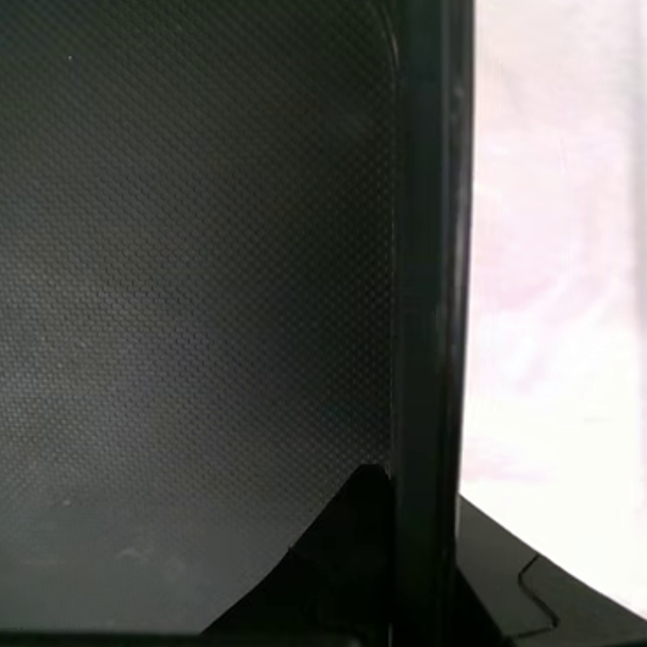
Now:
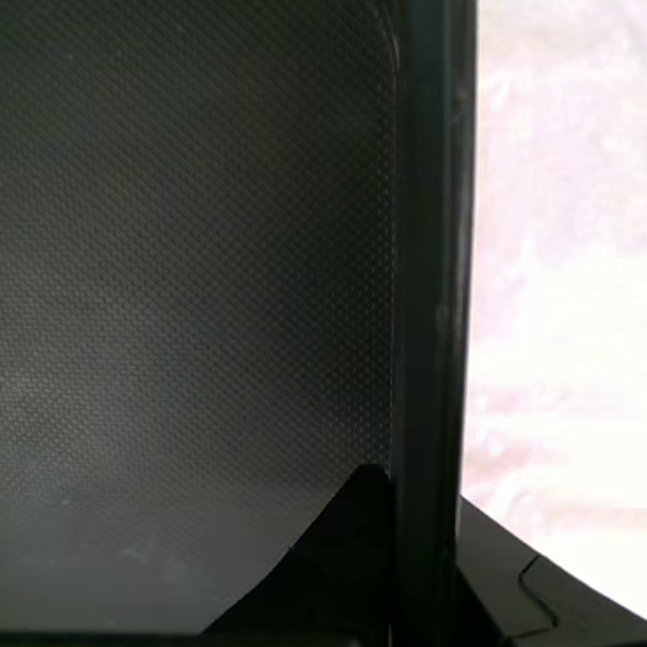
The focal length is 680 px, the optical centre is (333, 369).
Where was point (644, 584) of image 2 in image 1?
out of view
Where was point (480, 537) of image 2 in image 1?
on the gripper
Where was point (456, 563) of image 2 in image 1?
on the gripper
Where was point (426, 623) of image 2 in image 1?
on the gripper
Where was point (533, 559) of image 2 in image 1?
on the gripper
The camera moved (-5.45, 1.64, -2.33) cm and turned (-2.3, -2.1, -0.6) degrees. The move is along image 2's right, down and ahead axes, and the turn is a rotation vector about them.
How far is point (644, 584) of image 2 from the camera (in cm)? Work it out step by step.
Match in image 1: out of view, so can't triangulate
Depth by eye ≈ 34.4 cm
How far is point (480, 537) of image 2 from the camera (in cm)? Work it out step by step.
Match in image 1: it moves with the camera, so can't triangulate
Depth by eye ≈ 7.9 cm
